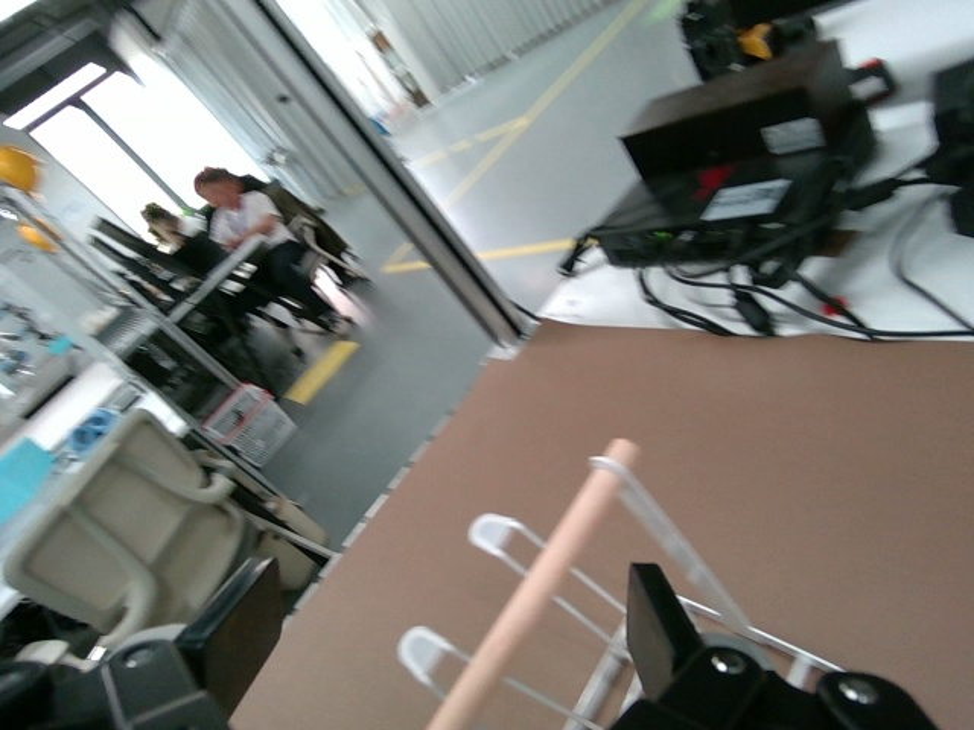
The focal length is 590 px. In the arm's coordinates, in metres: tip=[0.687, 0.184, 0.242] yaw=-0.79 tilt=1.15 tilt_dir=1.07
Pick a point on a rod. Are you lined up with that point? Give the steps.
Rod: at (531, 593)
Going straight down, the gripper lands: below the picture
Gap right in the picture: about -0.012 m
Gap up in the picture: about 0.043 m
Picture right, in the arm's axes = (cos(yaw), sin(yaw)) = (cos(-0.79), sin(-0.79)) = (0.704, -0.710)
Picture up, in the arm's axes = (-sin(yaw), cos(yaw)) = (0.710, 0.704)
Move = gap right * picture right + gap up * picture up = -0.012 * (0.704, -0.710) + 0.043 * (0.710, 0.704) = (0.022, 0.039) m
Target = tip + move = (0.687, 0.184) + (0.022, 0.039) = (0.709, 0.223) m
Length of the move = sqrt(0.022^2 + 0.039^2) = 0.045 m
Lined up (within 0.02 m)? 0.045 >= 0.02, so no
